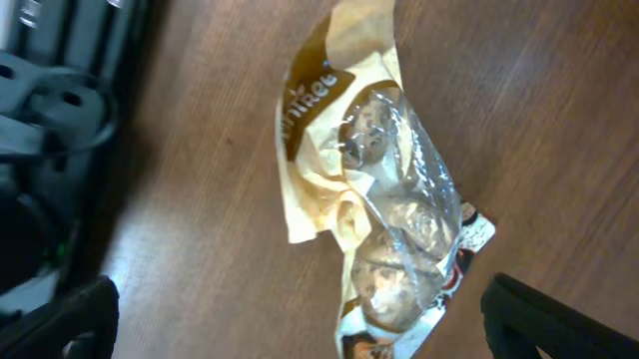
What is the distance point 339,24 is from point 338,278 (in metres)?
0.167

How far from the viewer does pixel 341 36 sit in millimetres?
179

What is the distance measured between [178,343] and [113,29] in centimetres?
21.6

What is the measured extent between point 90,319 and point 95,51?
0.530 feet

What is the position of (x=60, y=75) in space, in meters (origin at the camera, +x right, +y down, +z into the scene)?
(-0.142, -0.057, 0.175)

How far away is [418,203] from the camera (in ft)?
0.575

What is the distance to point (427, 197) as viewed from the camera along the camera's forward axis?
0.578 feet

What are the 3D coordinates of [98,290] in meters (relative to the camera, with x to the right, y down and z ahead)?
(-0.058, 0.029, 0.084)

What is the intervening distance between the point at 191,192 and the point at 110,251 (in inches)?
2.88

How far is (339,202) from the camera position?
0.568ft

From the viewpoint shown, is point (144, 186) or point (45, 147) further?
point (144, 186)

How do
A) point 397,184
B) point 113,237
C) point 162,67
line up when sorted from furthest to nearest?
point 113,237
point 162,67
point 397,184

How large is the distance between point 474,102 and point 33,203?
0.273 metres

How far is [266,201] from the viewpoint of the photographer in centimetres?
22.0

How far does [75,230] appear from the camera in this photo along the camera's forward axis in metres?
0.197

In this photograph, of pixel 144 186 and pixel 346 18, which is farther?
pixel 144 186

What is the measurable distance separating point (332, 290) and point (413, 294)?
78 mm

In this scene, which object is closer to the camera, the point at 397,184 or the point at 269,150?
the point at 397,184

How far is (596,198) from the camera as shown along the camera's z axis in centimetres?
22.8

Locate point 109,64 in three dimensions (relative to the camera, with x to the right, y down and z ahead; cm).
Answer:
(-12.0, -6.6, 18.3)

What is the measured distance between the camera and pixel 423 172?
176 millimetres

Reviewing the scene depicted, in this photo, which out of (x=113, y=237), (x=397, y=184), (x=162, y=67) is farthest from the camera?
(x=113, y=237)

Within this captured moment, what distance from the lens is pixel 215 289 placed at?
233 millimetres
